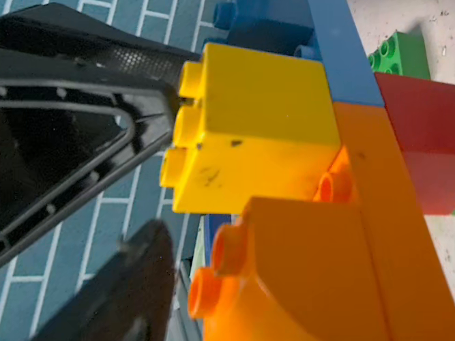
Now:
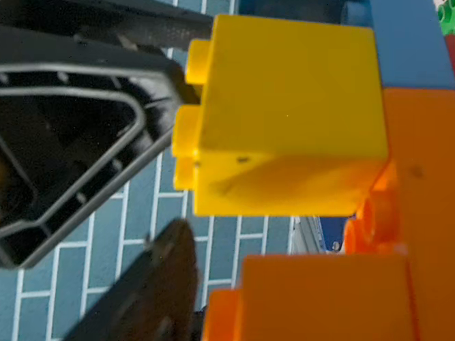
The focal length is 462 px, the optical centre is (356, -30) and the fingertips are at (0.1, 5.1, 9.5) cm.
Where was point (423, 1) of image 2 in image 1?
[357, 48]
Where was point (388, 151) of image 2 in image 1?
[340, 141]
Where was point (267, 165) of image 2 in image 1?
[253, 149]
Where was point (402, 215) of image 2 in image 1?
[353, 182]
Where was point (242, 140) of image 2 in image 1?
[237, 127]
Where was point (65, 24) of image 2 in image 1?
[43, 52]
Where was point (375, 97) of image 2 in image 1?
[328, 106]
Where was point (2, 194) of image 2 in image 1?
out of view
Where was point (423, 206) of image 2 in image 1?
[368, 177]
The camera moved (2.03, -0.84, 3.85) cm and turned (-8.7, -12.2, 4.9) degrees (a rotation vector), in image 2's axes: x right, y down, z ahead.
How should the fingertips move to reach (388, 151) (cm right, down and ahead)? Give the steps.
In image 1: (340, 141)
Lens distortion: small
With the camera's turn undone = (340, 141) rotated by (8.7, 12.2, -4.9) degrees = (449, 64)
Disparity in y = 64 - 151 = -87 px
Pixels from centre = 64 - (-30) = 94 px
Depth = (focal length * move down - pixels from centre * move ahead) / disparity = (462 * (-0.84) - 94 * 3.85) / (-87) = (-388.08 - 361.9) / (-87) = -749.98 / (-87) = 8.6 cm
Right of the camera ~ 0.6 cm
Down from the camera ~ 3.1 cm
Offset = (right, down, depth) - fingertips = (0.6, 3.1, 8.6) - (0.1, 5.1, 9.5) = (0.5, -2.0, -0.9) cm
Between the fingers? no
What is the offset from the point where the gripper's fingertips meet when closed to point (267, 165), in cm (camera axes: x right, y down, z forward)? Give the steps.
In image 1: (253, 149)
Lens distortion: small
With the camera's turn undone = (253, 149) rotated by (8.7, 12.2, -4.9) degrees = (367, 73)
Disparity in x = 367 - 267 = 100 px
Pixels from centre = 367 - 356 = 11 px
Depth = (focal length * move right - pixels from centre * move ahead) / disparity = (462 * 2.03 - 11 * 3.85) / 100 = (937.86 - 42.35) / 100 = 895.51 / 100 = 9.0 cm
Right of the camera ~ -1.7 cm
Down from the camera ~ 3.5 cm
Offset = (right, down, depth) - fingertips = (-1.7, 3.5, 9.0) - (0.1, 5.1, 9.5) = (-1.8, -1.6, -0.5) cm
Between the fingers? maybe
